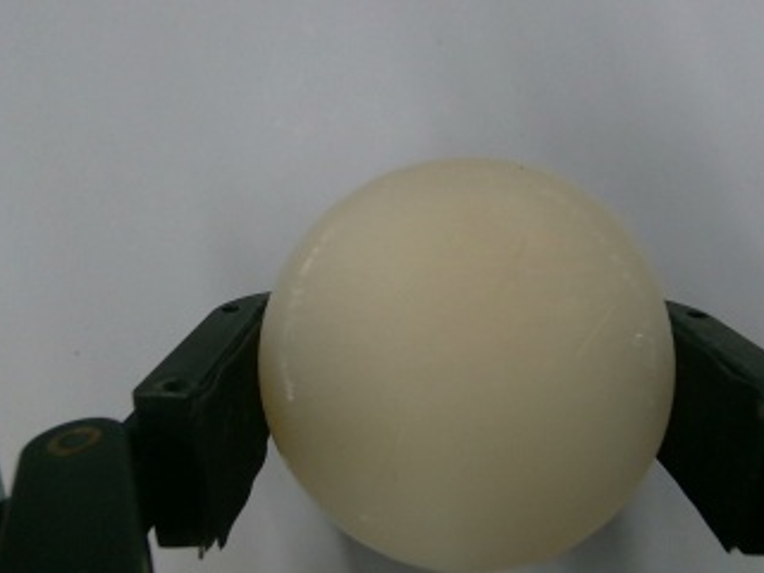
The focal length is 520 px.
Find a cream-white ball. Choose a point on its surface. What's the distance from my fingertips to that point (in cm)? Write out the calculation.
Where the fingertips would meet: at (443, 326), depth ≈ 11.2 cm
Cream-white ball: at (469, 349), depth ≈ 7.0 cm
Forward = object depth − fingertip depth = 7.0 − 11.2 = -4.2 cm
Right of the fingertips ≈ 0.0 cm
Down from the fingertips ≈ 0.0 cm
Straight-line distance = √(forward² + right² + down²) = √((-4.2)² + 0.0² + 0.0²) = 4.2 cm
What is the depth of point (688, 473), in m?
0.077
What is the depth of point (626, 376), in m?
0.071
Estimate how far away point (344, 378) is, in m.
0.072
